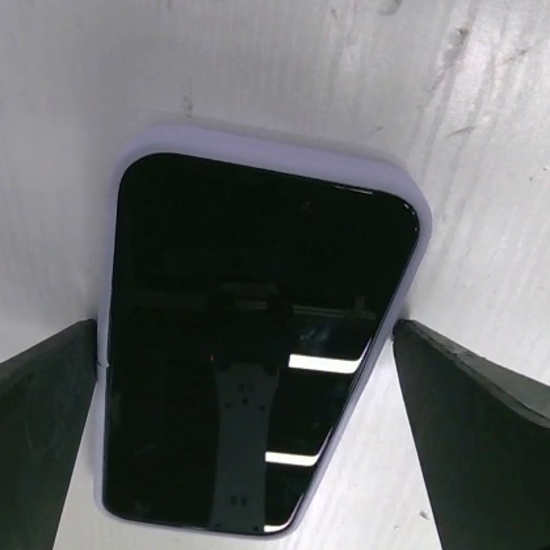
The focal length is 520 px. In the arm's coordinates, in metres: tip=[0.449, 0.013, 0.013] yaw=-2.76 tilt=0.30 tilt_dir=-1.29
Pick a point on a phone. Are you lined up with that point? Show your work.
Phone: at (250, 341)
Where the gripper would land: (246, 329)
Gap right in the picture ≈ 0.001 m
Gap up in the picture ≈ 0.004 m
Picture right, in the arm's axes = (cos(yaw), sin(yaw)) = (cos(-2.76), sin(-2.76)) = (-0.928, -0.372)
Picture up, in the arm's axes = (-sin(yaw), cos(yaw)) = (0.372, -0.928)
Move = gap right · picture right + gap up · picture up = 0.001 · (-0.928, -0.372) + 0.004 · (0.372, -0.928) = (0.001, -0.004) m
Goal = tip + move = (0.449, 0.013) + (0.001, -0.004) = (0.450, 0.009) m
Distance to move = √(0.001² + (-0.004)²) = 0.004 m
Lined up (within 0.02 m)? 0.004 < 0.02, so yes
